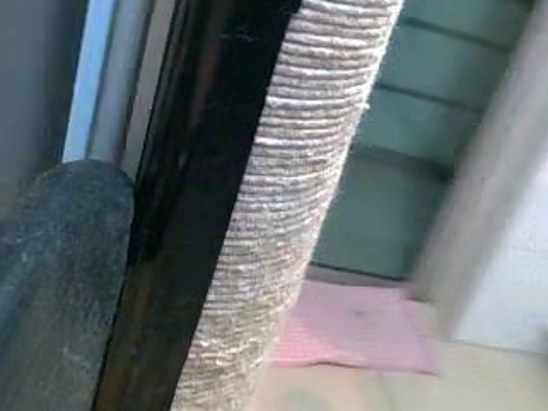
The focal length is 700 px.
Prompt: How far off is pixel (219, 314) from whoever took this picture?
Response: 0.111 metres.

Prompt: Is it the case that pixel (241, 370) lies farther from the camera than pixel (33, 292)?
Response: Yes.

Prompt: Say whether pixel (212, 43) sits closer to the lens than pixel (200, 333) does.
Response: Yes.

